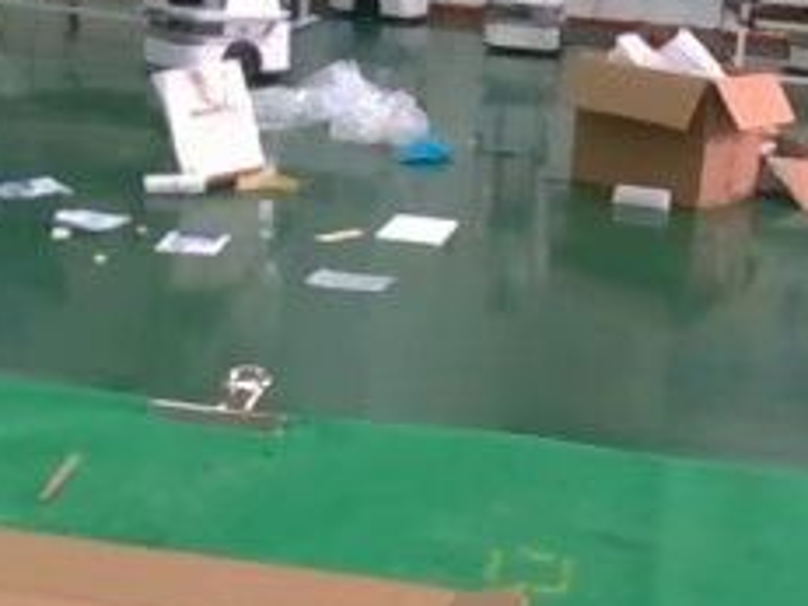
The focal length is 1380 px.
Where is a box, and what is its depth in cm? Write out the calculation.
Pixel: (669, 131)
Edge pixels: (574, 123), (762, 145)
Apparent size = √((762 − 574)² + (145 − 123)²) = 189 px
Real size ≈ 58.4 cm
Distance from the camera = focal length × real size ÷ apparent size = 1380 × 58.4 ÷ 189 = 426.4 cm
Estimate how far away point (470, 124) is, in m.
4.889
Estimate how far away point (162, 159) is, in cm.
411.4
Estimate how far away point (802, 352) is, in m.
3.241
